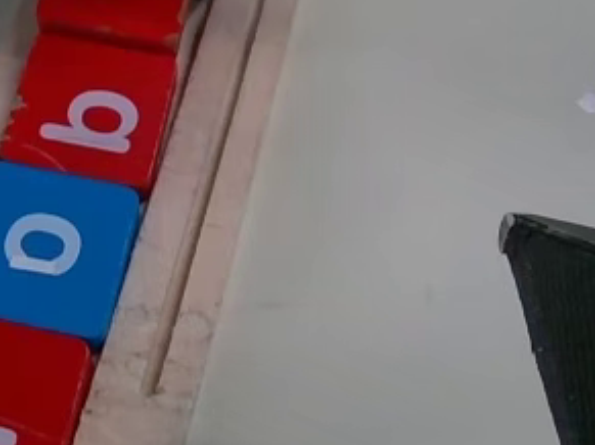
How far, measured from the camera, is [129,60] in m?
0.166

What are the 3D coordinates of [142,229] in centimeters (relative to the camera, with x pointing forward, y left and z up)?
(15.4, 3.0, -0.1)

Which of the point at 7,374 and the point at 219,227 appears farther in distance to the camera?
the point at 219,227

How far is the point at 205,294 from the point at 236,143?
0.034 metres

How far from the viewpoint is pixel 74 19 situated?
0.165m

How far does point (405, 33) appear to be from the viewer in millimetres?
192

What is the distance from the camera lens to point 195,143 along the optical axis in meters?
0.166

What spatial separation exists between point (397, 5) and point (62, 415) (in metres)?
0.123

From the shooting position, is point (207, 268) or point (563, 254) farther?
point (207, 268)

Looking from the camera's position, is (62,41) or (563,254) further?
(62,41)

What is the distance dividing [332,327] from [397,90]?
58mm

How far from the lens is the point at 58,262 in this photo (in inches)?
5.63

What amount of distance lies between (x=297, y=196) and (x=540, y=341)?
0.246 ft

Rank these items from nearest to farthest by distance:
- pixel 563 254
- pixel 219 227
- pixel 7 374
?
pixel 563 254
pixel 7 374
pixel 219 227

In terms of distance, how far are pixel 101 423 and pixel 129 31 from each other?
81 mm

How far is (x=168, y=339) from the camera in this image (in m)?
0.148

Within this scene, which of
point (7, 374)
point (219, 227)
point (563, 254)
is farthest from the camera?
point (219, 227)

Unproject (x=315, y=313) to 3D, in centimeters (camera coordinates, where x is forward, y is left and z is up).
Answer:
(15.8, -0.3, -1.7)

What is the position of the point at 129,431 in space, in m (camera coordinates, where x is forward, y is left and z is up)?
(0.140, 0.029, -0.037)

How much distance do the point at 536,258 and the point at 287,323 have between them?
0.063 metres

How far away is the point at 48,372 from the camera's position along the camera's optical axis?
135 millimetres

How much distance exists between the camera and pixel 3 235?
143mm

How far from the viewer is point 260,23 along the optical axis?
0.601 ft
